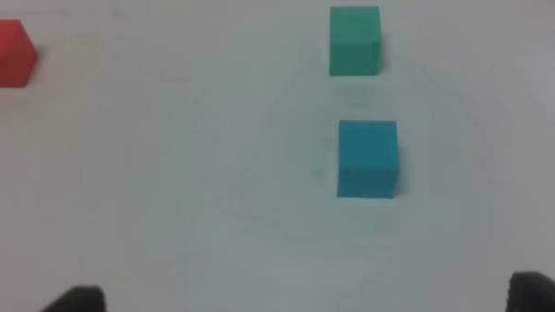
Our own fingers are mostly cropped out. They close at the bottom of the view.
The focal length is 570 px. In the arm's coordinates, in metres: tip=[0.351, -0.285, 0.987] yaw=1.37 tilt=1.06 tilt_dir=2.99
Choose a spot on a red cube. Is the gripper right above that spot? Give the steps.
Red cube: pixel (5, 53)
Going straight down, the gripper lands: below the picture
Error right in the picture ≈ -0.229 m
Error up in the picture ≈ 0.303 m
Picture right, in the arm's axes = (cos(yaw), sin(yaw)) = (cos(1.37), sin(1.37)) = (0.199, 0.980)
Picture up, in the arm's axes = (-sin(yaw), cos(yaw)) = (-0.980, 0.199)
Move = error right × picture right + error up × picture up = -0.229 × (0.199, 0.980) + 0.303 × (-0.980, 0.199) = (-0.343, -0.164) m
New position = tip + move = (0.351, -0.285) + (-0.343, -0.164) = (0.008, -0.449) m
Distance to move = √((-0.343)² + (-0.164)²) = 0.380 m
Lined up (within 0.02 m)? 0.380 ≥ 0.02, so no
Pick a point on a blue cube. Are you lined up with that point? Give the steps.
Blue cube: pixel (368, 158)
Going straight down, the gripper lands: below the picture
Error right in the picture ≈ 0.046 m
Error up in the picture ≈ 0.185 m
Picture right, in the arm's axes = (cos(yaw), sin(yaw)) = (cos(1.37), sin(1.37)) = (0.199, 0.980)
Picture up, in the arm's axes = (-sin(yaw), cos(yaw)) = (-0.980, 0.199)
Move = error right × picture right + error up × picture up = 0.046 × (0.199, 0.980) + 0.185 × (-0.980, 0.199) = (-0.172, 0.082) m
New position = tip + move = (0.351, -0.285) + (-0.172, 0.082) = (0.179, -0.203) m
Distance to move = √((-0.172)² + 0.082²) = 0.191 m
Lined up (within 0.02 m)? 0.191 ≥ 0.02, so no
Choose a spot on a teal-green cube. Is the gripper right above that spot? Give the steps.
Teal-green cube: pixel (356, 41)
Going straight down, the gripper lands: below the picture
Error right in the picture ≈ 0.049 m
Error up in the picture ≈ 0.298 m
Picture right, in the arm's axes = (cos(yaw), sin(yaw)) = (cos(1.37), sin(1.37)) = (0.199, 0.980)
Picture up, in the arm's axes = (-sin(yaw), cos(yaw)) = (-0.980, 0.199)
Move = error right × picture right + error up × picture up = 0.049 × (0.199, 0.980) + 0.298 × (-0.980, 0.199) = (-0.282, 0.107) m
New position = tip + move = (0.351, -0.285) + (-0.282, 0.107) = (0.069, -0.178) m
Distance to move = √((-0.282)² + 0.107²) = 0.302 m
Lined up (within 0.02 m)? 0.302 ≥ 0.02, so no
